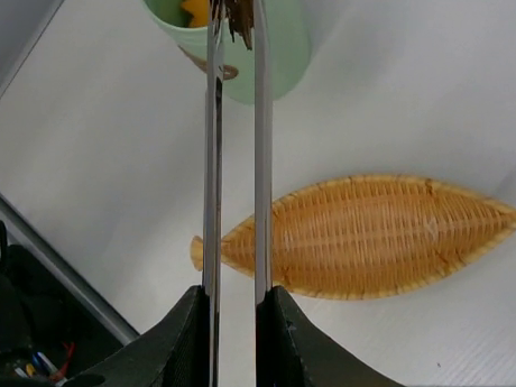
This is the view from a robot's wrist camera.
> Does the tub located at (277, 36) appear on the right-hand side relative to the gripper?
1. Yes
2. No
1. Yes
> What lateral offset separates the orange woven leaf-shaped tray located at (383, 235) from the gripper's fingertips?
1. left 0.13m
2. right 0.13m
2. right 0.13m
> What depth does the camera see the tub located at (277, 36) at?
1. 0.19m
2. 0.35m
2. 0.35m
> Distance from the jaw tips to the orange woven leaf-shaped tray located at (383, 235) along the approach axis?
1. 0.17m
2. 0.07m
3. 0.11m
1. 0.17m
